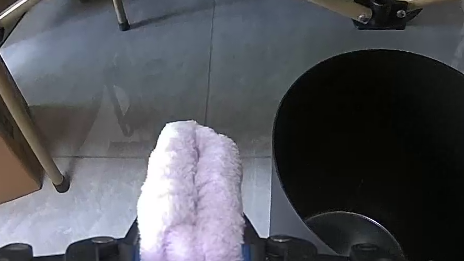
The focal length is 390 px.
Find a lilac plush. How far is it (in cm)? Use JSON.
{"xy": [190, 219], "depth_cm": 11.8}
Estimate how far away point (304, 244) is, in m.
0.10
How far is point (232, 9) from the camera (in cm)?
86.8
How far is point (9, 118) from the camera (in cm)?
54.7
